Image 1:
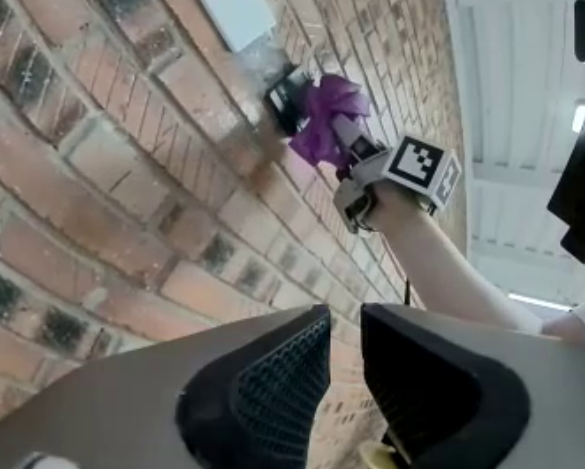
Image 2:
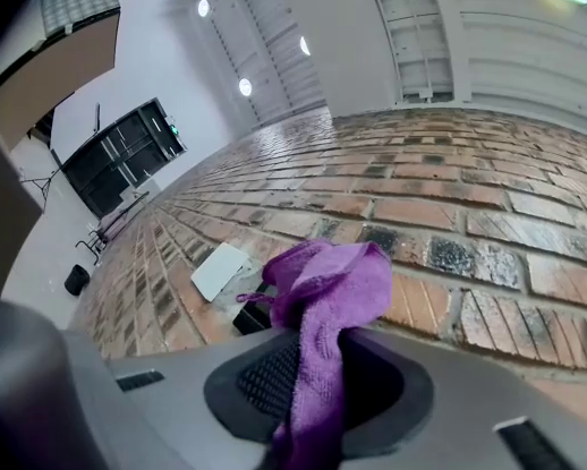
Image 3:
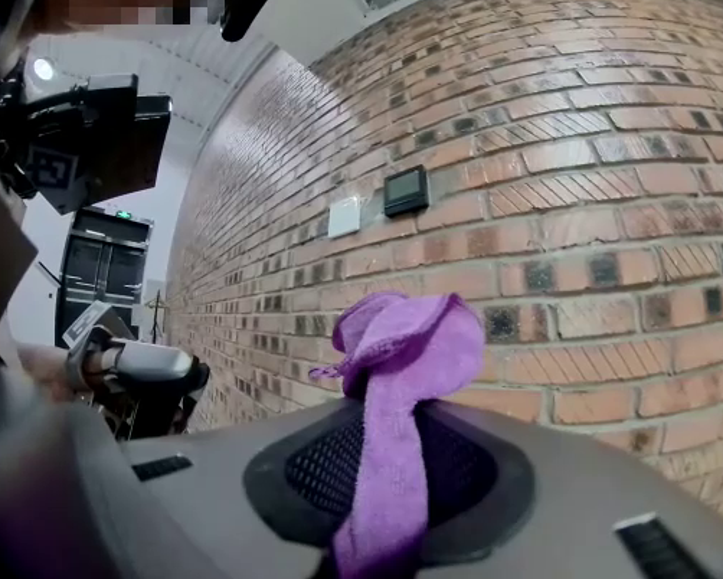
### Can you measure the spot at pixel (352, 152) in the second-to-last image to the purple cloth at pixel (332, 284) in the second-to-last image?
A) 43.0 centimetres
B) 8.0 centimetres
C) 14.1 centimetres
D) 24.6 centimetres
A)

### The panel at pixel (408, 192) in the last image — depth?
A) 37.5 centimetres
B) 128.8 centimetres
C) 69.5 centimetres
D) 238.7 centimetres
A)

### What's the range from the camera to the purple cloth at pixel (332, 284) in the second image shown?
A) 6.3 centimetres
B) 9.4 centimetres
B)

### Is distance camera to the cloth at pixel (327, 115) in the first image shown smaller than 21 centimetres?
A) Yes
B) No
B)

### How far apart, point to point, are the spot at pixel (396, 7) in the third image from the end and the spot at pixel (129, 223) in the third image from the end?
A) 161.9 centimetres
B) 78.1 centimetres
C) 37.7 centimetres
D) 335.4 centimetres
B)

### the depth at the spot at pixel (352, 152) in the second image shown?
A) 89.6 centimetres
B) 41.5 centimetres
B)

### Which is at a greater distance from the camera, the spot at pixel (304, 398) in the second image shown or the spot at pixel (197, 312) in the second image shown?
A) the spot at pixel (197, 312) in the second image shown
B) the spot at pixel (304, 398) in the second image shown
A)

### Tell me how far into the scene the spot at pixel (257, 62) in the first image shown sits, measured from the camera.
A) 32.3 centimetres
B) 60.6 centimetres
A)

